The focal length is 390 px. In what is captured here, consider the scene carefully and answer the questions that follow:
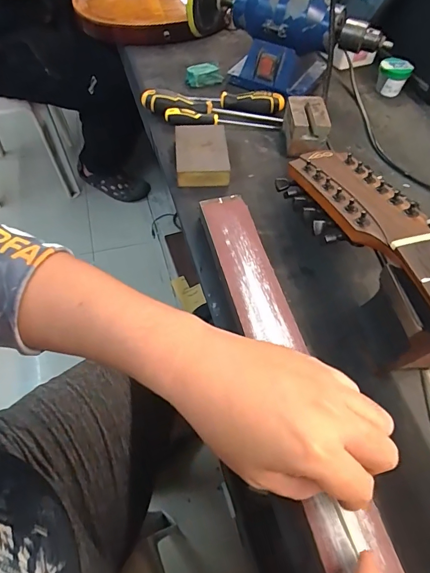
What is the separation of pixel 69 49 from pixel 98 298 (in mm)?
926

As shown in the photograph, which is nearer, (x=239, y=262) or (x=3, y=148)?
(x=239, y=262)

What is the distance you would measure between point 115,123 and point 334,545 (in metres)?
1.264

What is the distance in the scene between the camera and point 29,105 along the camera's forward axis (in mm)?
1179

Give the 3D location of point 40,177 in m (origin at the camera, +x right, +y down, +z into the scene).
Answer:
(-0.806, -0.504, 1.760)

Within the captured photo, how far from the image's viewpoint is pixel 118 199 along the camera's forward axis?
5.020ft

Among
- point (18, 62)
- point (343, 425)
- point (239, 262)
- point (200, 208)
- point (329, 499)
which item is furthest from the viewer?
point (18, 62)

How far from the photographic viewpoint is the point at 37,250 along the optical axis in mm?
337

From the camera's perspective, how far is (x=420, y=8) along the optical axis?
58.7 centimetres

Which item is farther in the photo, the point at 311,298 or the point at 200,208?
the point at 200,208

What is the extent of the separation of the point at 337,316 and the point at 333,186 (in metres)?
0.138

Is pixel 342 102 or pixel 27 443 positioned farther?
pixel 342 102

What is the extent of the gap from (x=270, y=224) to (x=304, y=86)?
30.9 cm

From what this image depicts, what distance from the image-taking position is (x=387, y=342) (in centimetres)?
35.7

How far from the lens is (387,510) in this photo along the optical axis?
313 mm

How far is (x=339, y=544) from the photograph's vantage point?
0.943 feet

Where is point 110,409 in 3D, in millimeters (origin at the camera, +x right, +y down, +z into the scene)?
(-139, 162, 534)

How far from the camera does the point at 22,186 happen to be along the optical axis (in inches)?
70.49

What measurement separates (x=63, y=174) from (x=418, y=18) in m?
1.300

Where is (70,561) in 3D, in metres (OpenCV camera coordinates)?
(-0.133, 0.250, 0.375)

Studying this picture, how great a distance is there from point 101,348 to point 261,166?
35.4cm

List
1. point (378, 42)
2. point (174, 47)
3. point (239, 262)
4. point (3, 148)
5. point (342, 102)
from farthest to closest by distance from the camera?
point (3, 148)
point (174, 47)
point (342, 102)
point (378, 42)
point (239, 262)

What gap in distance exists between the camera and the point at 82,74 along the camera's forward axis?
3.393 feet
